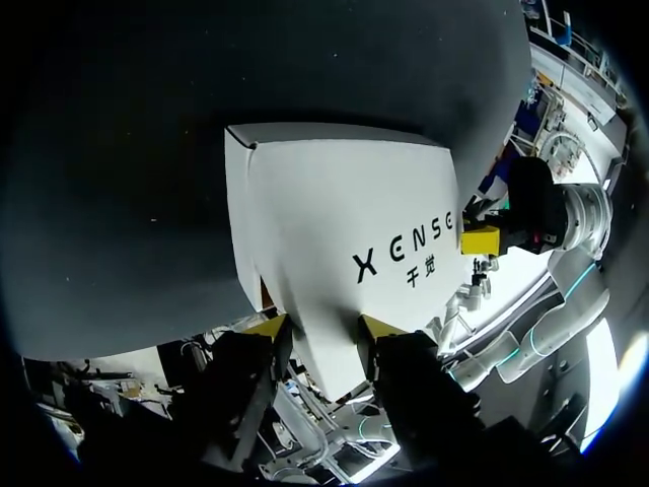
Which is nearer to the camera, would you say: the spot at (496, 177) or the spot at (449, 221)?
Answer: the spot at (449, 221)
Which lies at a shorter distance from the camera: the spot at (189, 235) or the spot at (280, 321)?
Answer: the spot at (280, 321)
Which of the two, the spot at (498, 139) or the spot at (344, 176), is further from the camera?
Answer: the spot at (498, 139)
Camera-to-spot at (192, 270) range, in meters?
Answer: ~0.153m
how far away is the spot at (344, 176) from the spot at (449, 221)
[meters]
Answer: ~0.160m
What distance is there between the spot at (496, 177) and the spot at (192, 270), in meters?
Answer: ~4.866m
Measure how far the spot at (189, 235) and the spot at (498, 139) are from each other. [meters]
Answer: ~0.660m
